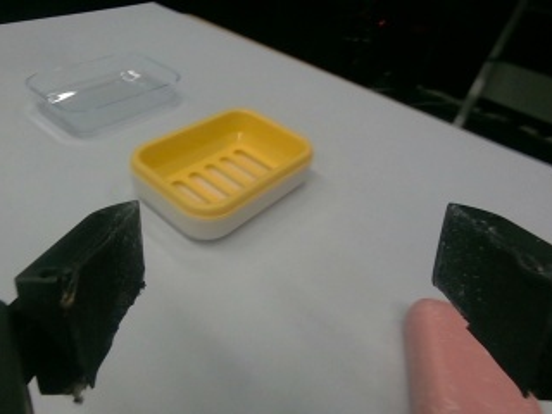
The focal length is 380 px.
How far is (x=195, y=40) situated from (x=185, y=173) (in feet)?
1.15

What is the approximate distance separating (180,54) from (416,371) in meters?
0.48

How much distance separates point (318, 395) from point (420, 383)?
0.05 metres

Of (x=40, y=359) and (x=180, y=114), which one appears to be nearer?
(x=40, y=359)

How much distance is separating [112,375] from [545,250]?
7.54 inches

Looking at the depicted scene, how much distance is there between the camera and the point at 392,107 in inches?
18.59

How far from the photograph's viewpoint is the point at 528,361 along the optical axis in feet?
0.23

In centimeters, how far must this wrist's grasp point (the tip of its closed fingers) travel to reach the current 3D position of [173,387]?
12.5

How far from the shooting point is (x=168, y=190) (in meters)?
0.24

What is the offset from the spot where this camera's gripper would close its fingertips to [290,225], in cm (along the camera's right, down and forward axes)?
(0.9, 0.7, 17.5)

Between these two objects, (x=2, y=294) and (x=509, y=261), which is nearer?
(x=509, y=261)

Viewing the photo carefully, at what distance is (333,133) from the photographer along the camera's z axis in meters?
0.40

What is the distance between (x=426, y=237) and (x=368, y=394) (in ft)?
0.47

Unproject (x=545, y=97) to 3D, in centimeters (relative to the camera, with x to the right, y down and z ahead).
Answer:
(102.7, -41.8, 149.2)

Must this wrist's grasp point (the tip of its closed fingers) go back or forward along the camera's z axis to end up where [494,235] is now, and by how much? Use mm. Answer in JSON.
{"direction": "back", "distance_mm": 35}

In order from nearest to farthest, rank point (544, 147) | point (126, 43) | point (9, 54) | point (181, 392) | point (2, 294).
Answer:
point (181, 392) → point (2, 294) → point (9, 54) → point (126, 43) → point (544, 147)

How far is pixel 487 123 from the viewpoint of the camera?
5.995 feet

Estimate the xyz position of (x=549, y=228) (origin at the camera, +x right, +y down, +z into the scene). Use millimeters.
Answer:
(233, 18, 334)

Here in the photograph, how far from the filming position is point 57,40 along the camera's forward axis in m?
0.49

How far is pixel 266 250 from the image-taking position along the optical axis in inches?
10.44

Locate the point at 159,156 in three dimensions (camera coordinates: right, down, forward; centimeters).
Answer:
(-9.0, -3.9, 28.5)

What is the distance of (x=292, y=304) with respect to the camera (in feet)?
0.77

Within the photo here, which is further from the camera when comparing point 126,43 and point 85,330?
point 126,43

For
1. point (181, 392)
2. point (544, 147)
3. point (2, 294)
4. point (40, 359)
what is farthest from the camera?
point (544, 147)

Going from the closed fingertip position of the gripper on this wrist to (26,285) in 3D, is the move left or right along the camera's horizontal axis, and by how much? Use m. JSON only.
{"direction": "left", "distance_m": 0.041}

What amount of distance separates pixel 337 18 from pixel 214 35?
4.476 feet

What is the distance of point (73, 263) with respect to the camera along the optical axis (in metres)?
0.06
